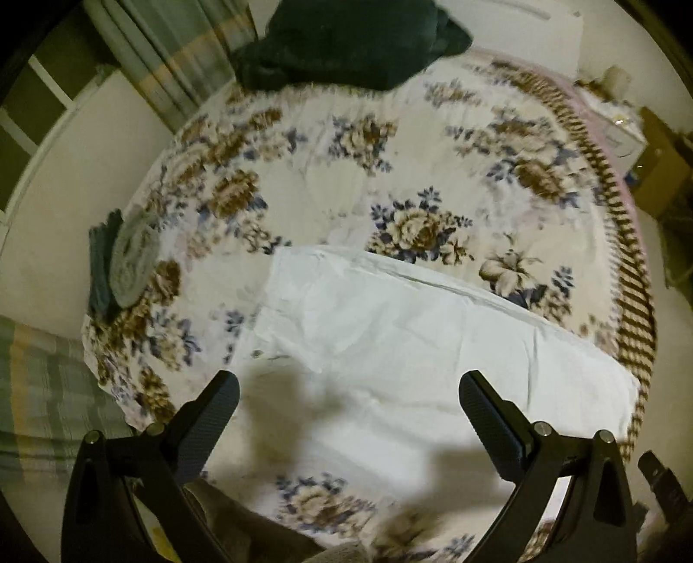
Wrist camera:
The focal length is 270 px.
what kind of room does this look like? it looks like a bedroom.
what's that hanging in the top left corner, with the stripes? a striped curtain
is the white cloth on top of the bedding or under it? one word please top
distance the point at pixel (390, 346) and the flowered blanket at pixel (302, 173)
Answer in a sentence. The estimated distance from the flowered blanket at pixel (302, 173) to the point at pixel (390, 346) is 447 millimeters.
